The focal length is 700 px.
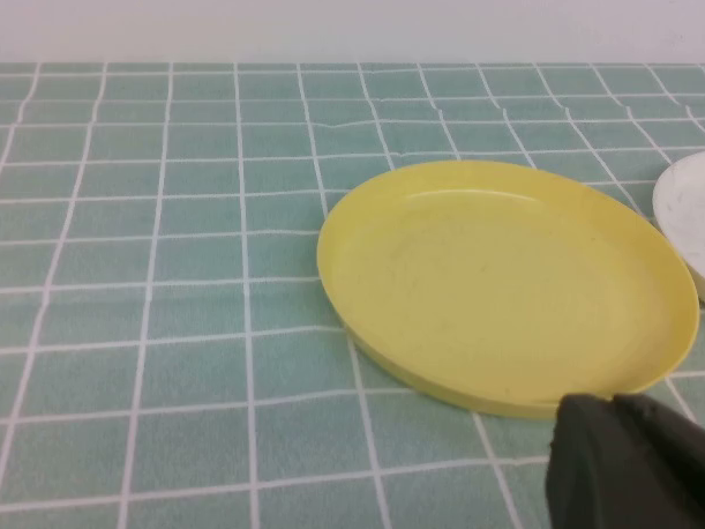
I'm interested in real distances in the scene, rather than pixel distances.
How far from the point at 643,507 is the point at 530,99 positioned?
0.556m

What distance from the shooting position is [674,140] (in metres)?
0.559

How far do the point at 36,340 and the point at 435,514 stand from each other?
0.212 metres

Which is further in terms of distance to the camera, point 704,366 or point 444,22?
point 444,22

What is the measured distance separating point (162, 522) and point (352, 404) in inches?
3.89

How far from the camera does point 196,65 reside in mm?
602

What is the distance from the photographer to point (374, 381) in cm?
34.2

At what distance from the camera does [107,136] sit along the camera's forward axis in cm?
50.3

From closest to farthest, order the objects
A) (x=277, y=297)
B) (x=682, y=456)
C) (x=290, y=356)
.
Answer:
1. (x=682, y=456)
2. (x=290, y=356)
3. (x=277, y=297)

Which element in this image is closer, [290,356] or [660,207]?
[290,356]

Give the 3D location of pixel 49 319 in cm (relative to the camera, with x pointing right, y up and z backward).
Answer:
(-15.7, -2.8, -36.1)

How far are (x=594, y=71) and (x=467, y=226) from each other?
293 mm

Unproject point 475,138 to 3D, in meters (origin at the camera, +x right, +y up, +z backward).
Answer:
(0.094, 0.096, -0.538)

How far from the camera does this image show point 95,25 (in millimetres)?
575

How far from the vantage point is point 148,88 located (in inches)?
22.19

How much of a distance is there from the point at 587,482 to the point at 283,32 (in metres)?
0.562

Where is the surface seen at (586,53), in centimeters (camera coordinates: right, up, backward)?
(21.4, 19.3, -65.4)

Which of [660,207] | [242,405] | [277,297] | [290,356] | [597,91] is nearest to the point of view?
[242,405]

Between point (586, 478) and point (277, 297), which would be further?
point (277, 297)

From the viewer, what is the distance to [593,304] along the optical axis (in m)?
0.395

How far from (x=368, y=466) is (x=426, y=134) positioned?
11.88 inches

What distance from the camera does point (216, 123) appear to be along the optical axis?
1.737 feet

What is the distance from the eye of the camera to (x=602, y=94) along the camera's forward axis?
0.615 meters
